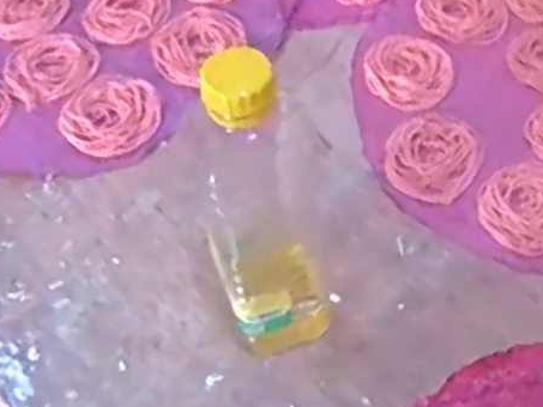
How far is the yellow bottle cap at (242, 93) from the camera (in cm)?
41.5
